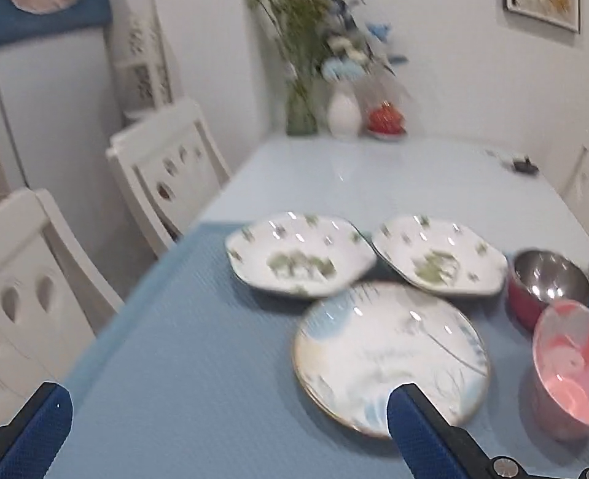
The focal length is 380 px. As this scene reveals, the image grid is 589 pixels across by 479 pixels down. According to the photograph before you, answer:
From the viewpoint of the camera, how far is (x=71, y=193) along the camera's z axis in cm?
94.9

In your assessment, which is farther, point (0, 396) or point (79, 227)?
point (79, 227)

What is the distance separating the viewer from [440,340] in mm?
366

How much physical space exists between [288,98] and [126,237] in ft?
2.44

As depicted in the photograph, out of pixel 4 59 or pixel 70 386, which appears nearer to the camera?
pixel 70 386

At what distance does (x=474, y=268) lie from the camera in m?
0.47

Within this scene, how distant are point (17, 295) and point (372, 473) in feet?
1.43

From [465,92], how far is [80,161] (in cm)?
112.1

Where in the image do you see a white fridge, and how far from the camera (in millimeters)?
(4,70), 642 millimeters

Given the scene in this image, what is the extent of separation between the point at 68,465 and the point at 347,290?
0.33m

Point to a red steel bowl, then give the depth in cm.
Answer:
(543, 282), 39.7 cm

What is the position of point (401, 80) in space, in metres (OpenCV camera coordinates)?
(0.303, -0.432, 0.933)

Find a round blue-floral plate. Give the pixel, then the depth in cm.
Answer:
(390, 355), 35.5 cm

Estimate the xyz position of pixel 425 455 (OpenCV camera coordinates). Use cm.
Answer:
(3.6, 5.4, 8.1)

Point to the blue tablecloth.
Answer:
(207, 389)

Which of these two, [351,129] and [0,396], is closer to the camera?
[0,396]

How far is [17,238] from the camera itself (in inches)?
14.59

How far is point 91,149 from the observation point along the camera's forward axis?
1.01 m

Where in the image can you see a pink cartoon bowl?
(580,368)

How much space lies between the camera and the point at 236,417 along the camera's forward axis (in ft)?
0.98

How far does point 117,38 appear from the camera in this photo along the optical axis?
3.217 ft

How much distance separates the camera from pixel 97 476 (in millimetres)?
232
